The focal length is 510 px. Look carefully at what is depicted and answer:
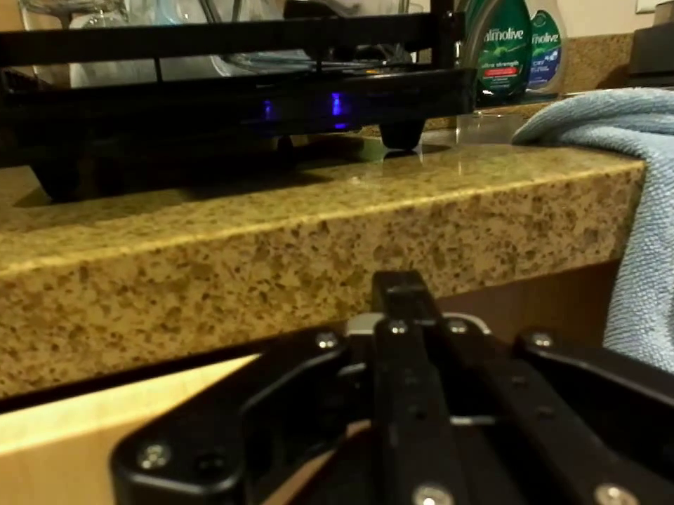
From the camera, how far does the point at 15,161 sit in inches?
9.00

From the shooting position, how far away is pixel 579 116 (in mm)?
276

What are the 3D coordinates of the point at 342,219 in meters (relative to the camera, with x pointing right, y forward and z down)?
(0.002, 0.174, -0.011)

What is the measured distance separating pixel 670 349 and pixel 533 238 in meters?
0.07

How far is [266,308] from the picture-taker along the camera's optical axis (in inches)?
6.75

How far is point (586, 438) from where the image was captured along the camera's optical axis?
0.269 ft

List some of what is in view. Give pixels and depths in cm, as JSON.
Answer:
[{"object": "speckled brown countertop", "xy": [170, 294], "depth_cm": 15.9}]

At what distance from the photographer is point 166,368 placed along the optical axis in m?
0.17

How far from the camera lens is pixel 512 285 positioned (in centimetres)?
24.3

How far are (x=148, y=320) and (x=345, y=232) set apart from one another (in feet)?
0.23

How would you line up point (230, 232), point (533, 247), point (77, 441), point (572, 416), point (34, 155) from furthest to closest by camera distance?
point (34, 155) → point (533, 247) → point (230, 232) → point (77, 441) → point (572, 416)

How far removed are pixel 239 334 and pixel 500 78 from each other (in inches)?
30.61

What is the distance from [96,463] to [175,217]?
8.7cm

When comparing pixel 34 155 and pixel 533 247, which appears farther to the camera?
pixel 34 155

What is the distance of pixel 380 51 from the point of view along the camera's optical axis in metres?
0.31

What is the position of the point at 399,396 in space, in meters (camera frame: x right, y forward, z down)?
(0.011, 0.094, 0.026)

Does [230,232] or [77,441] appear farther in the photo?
[230,232]

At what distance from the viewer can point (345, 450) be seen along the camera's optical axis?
90 millimetres
